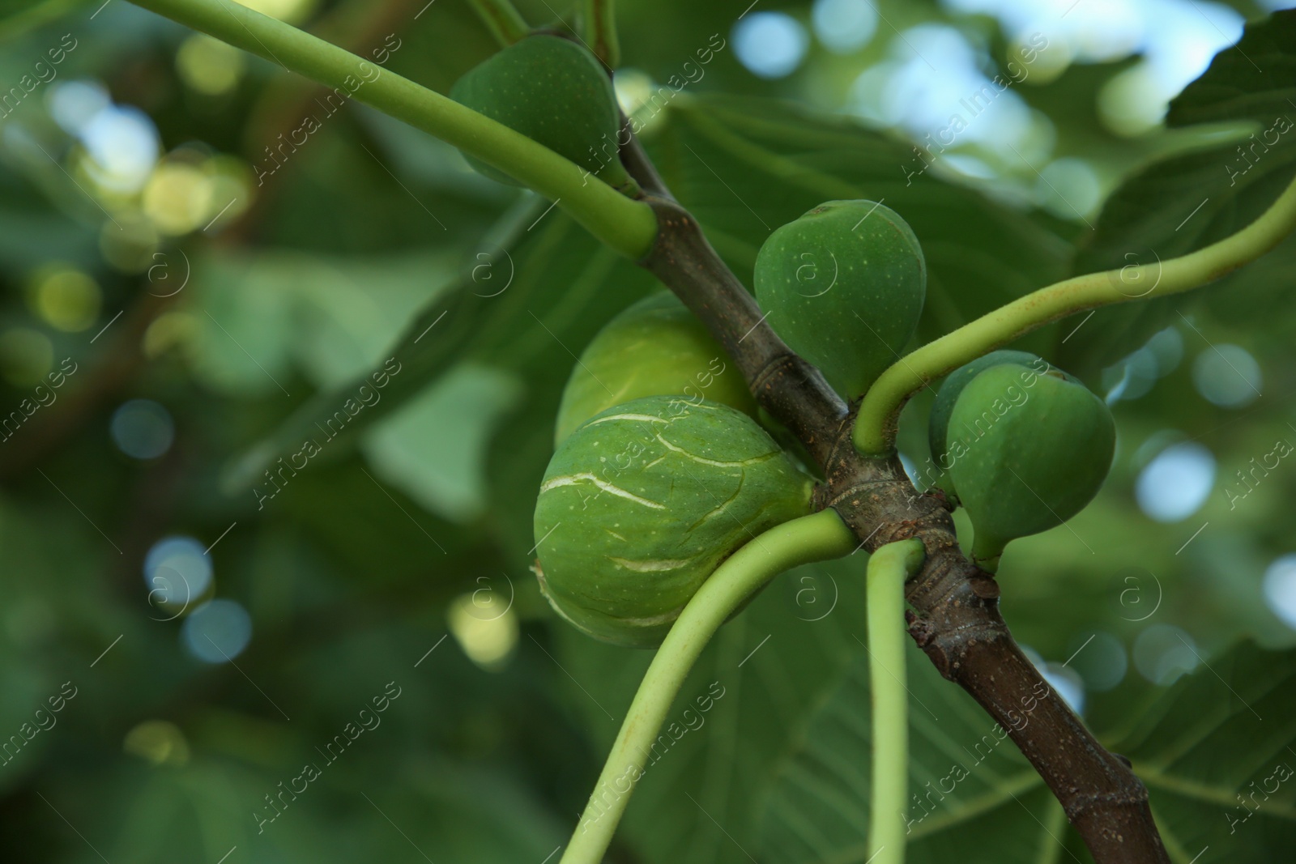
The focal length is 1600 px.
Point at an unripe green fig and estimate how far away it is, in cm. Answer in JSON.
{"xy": [654, 511], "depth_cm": 25.9}
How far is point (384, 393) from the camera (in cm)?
33.6
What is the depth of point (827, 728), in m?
0.341
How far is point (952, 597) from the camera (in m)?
0.250
